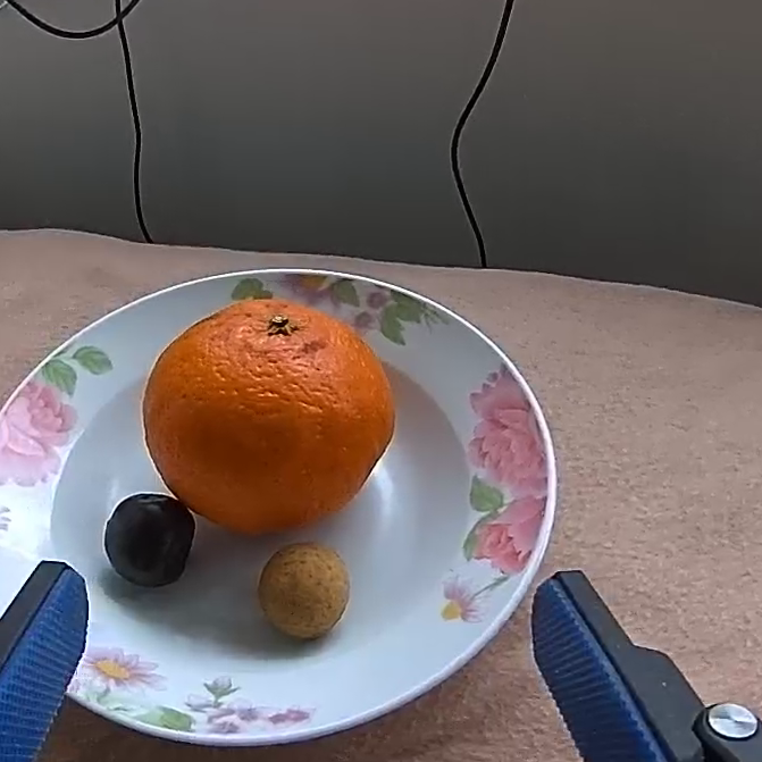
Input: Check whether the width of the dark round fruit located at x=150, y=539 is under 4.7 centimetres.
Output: Yes.
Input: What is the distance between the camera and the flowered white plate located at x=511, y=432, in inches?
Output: It's about 8.3 inches away.
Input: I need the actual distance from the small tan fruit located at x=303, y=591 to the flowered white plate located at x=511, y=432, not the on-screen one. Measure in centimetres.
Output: Around 8.2 centimetres, point to point.
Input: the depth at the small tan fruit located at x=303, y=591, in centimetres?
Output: I'd say 18.1 centimetres.
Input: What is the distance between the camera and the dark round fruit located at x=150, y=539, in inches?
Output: Roughly 7.8 inches.
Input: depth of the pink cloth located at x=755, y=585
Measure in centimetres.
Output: It's about 19.1 centimetres away.
